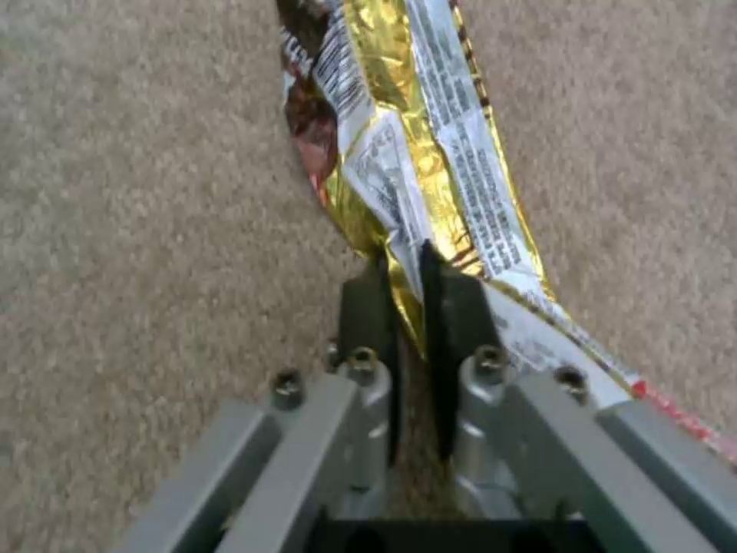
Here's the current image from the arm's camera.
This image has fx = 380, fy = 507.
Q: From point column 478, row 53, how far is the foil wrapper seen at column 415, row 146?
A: About 2.2 inches, straight-line.
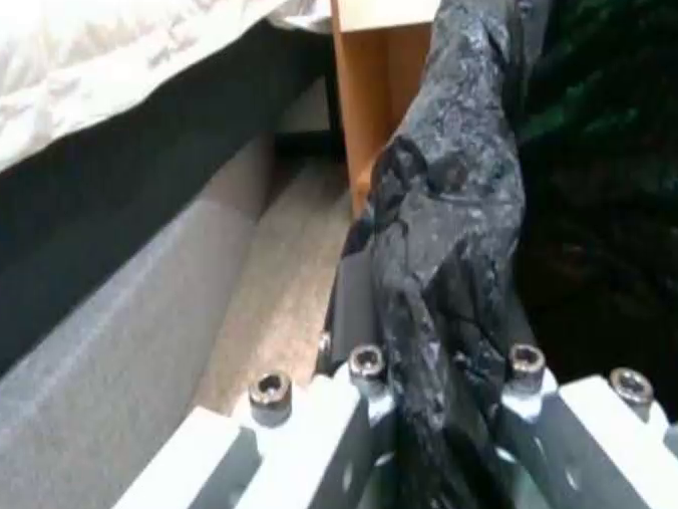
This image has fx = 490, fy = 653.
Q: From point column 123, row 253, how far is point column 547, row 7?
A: About 19.6 inches, straight-line.
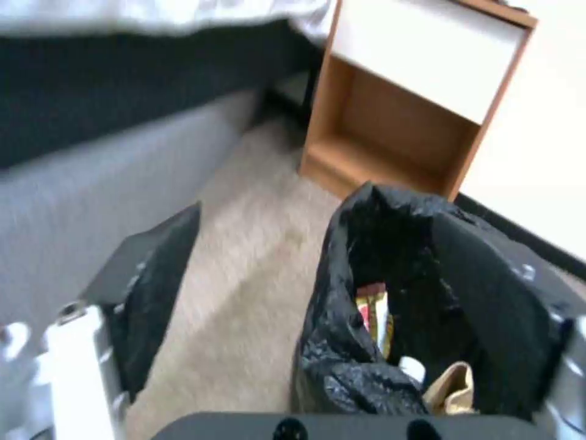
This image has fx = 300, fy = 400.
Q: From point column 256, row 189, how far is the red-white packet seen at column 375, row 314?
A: About 19.5 inches, straight-line.
